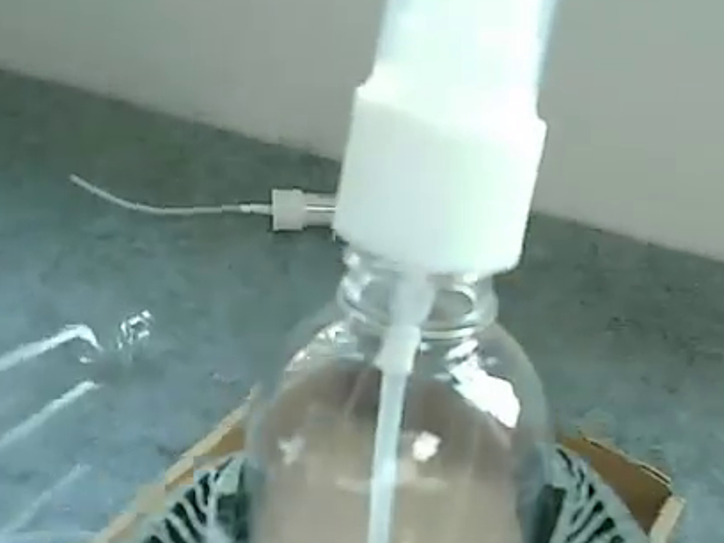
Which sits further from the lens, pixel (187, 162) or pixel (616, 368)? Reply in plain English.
Farther: pixel (187, 162)
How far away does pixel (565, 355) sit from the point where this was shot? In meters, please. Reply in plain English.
Roughly 0.380 metres from the viewpoint.
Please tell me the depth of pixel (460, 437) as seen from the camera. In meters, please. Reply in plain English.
Estimated at 0.101 metres.
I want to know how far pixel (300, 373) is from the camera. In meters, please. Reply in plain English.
It's 0.106 metres away.
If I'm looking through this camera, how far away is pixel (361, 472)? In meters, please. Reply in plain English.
The depth is 0.102 metres.
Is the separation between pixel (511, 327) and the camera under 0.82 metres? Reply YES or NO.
YES
